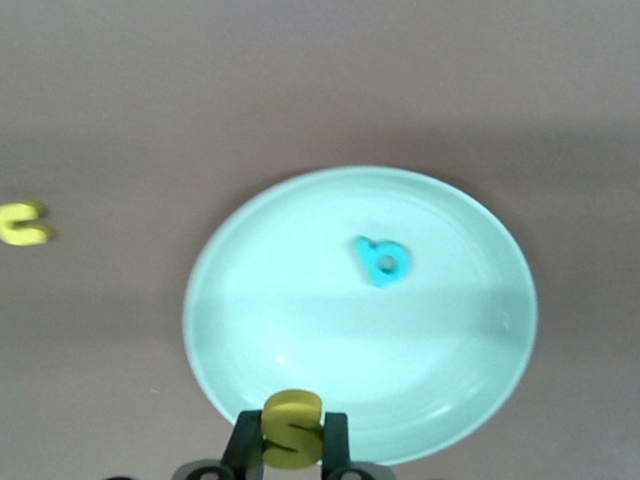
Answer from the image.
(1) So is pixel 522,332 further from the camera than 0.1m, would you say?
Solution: Yes
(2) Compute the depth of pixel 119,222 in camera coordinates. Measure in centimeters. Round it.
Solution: 28cm
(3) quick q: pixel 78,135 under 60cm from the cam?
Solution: Yes
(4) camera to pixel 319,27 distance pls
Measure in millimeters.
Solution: 244mm
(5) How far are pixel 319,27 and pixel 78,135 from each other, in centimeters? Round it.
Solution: 14cm
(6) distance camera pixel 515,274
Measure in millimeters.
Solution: 269mm
